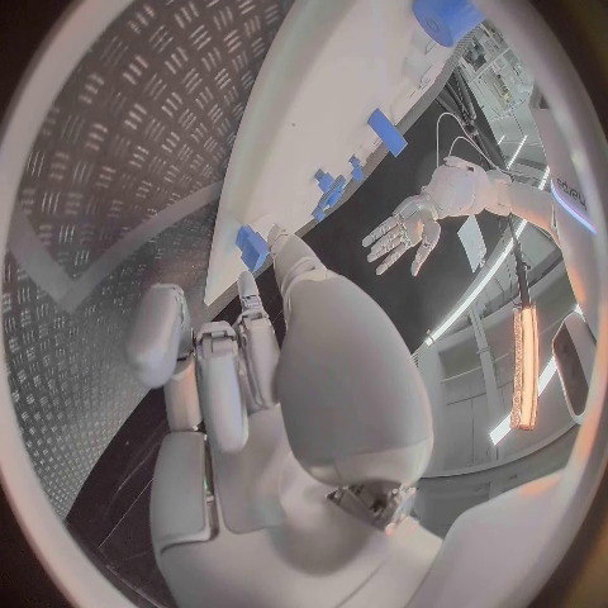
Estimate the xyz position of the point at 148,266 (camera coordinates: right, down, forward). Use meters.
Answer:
(-0.077, -0.015, 0.068)

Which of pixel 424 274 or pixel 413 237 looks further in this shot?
pixel 424 274

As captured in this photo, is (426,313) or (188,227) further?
(426,313)

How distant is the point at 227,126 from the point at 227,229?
5.7 centimetres

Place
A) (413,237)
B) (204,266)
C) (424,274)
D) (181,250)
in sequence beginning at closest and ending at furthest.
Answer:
(181,250) → (204,266) → (413,237) → (424,274)

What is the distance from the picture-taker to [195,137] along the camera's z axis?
0.05 m

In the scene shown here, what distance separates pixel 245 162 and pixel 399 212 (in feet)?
1.29

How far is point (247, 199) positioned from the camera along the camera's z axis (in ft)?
0.27

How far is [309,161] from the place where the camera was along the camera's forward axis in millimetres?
101

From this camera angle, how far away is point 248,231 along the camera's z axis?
121mm

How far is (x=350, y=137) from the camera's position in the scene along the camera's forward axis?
119 mm

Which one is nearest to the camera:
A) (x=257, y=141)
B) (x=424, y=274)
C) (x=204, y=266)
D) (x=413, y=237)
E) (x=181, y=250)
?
(x=257, y=141)

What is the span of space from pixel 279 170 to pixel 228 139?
30mm

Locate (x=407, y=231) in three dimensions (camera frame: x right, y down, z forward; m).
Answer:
(0.262, -0.139, 0.346)

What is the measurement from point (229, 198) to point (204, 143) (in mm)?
32

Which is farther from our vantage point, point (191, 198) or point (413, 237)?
point (413, 237)

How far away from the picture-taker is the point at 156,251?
6.7cm

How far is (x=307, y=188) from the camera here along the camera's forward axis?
0.14 meters

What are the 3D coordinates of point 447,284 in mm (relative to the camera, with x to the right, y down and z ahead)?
(1083, -112, 950)

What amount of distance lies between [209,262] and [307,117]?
0.338ft

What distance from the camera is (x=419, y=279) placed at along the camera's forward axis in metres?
1.01

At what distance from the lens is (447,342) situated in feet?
6.86

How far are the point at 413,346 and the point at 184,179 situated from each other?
1502 millimetres
